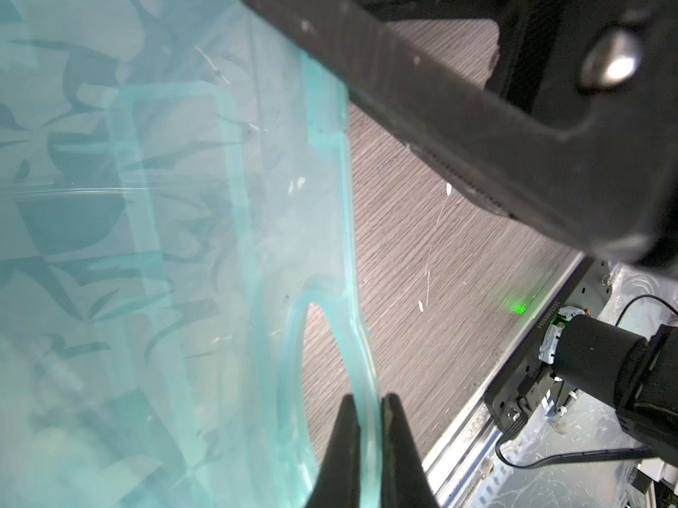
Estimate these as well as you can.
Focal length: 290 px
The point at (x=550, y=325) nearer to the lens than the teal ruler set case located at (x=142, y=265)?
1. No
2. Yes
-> 1.
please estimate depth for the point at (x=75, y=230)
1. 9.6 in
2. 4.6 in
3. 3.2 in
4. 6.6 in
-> 2.
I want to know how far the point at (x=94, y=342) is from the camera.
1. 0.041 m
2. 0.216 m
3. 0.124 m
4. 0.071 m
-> 3.
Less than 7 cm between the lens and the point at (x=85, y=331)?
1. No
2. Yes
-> 1.
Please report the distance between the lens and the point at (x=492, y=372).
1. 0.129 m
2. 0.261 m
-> 2.
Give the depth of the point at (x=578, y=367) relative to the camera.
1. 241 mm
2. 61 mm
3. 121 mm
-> 1.
